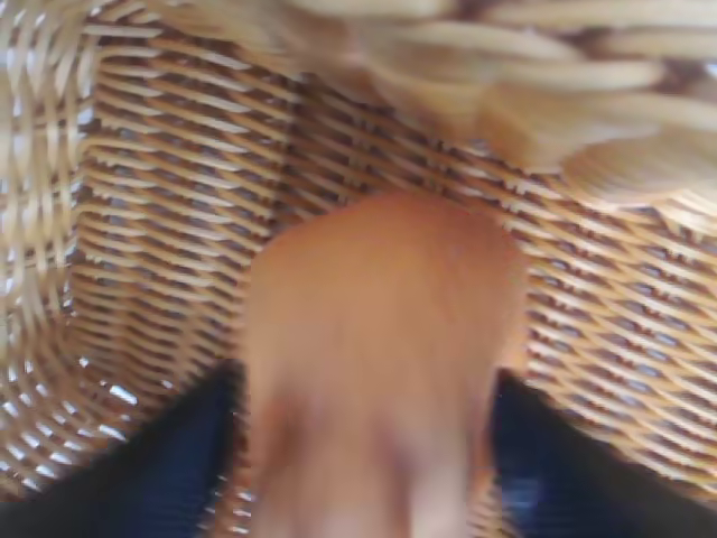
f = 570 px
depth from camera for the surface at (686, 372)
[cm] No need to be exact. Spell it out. Sixteen centimetres.
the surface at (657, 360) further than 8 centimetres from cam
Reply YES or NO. YES.
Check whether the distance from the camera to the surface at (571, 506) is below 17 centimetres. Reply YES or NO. YES.
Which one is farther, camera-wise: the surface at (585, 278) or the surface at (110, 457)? The surface at (585, 278).
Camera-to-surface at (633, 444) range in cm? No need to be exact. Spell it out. Seventeen centimetres.
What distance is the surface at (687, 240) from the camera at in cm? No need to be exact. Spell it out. Fifteen centimetres.
